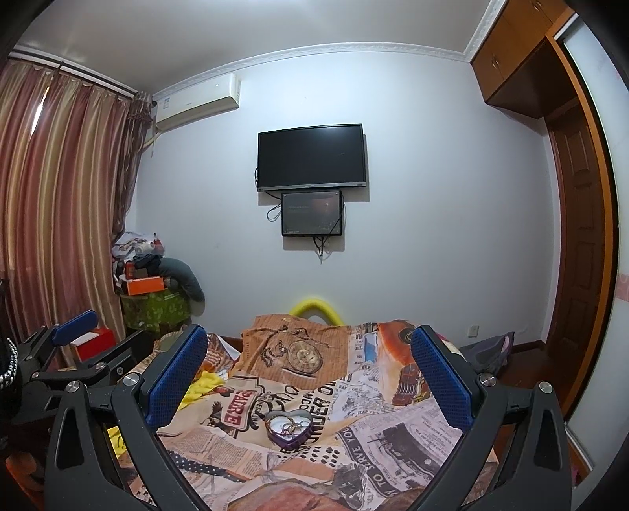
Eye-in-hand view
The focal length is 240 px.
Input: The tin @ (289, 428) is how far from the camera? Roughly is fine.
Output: Estimated at 0.4 m.
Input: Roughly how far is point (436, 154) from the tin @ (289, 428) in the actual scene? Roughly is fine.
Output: 1.7 m or so.
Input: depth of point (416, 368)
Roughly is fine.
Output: It's about 0.7 m away.
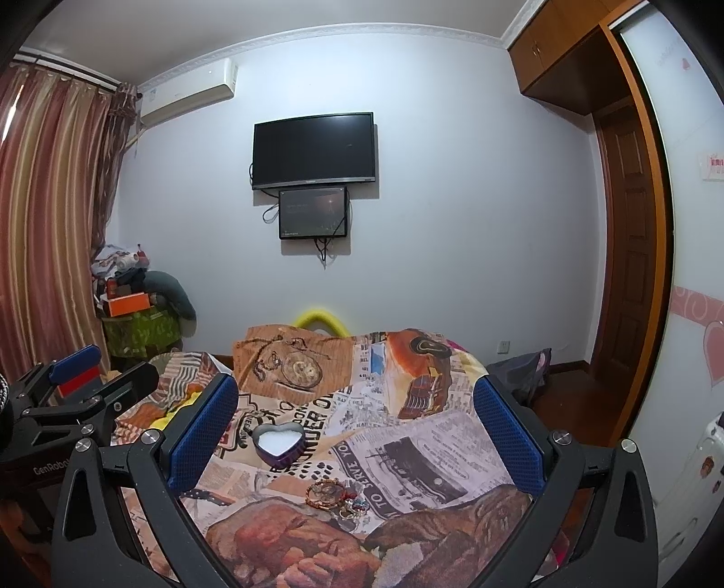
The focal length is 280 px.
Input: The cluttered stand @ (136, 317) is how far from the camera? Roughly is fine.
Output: Estimated at 1.3 m.
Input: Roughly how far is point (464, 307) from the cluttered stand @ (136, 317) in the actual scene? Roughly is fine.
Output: 2.0 m or so.
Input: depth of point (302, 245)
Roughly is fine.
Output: It's about 1.6 m away.
